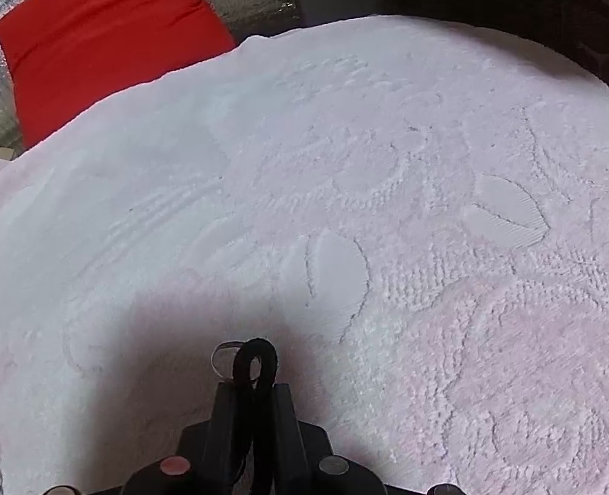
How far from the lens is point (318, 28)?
423 mm

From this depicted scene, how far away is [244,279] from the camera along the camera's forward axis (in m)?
0.168

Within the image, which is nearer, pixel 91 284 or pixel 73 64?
pixel 91 284

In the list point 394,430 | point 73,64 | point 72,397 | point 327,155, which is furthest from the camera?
point 73,64

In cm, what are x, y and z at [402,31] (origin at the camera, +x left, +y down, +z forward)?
(-11.7, -24.4, 36.4)

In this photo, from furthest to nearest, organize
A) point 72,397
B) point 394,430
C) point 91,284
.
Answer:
point 91,284, point 72,397, point 394,430

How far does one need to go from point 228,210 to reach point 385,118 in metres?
0.122

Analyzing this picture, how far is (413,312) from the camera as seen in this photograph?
0.142m

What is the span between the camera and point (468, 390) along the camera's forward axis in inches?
4.66

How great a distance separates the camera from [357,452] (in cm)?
11.0

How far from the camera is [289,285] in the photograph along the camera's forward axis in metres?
0.161

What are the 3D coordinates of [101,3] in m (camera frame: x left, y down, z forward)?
(0.324, -0.445, 0.482)

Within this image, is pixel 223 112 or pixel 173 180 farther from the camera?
pixel 223 112

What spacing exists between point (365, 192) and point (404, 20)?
13.69 inches

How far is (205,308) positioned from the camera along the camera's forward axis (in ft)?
0.529

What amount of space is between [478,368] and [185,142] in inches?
9.95

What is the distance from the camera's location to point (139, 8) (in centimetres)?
49.4

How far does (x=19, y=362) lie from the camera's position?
16.2 centimetres

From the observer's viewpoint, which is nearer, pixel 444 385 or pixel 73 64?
pixel 444 385

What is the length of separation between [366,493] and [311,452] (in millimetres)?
21

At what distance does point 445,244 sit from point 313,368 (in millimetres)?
81

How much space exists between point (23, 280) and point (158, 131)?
175 millimetres

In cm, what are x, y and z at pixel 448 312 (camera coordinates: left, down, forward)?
(-5.8, 2.4, 14.0)
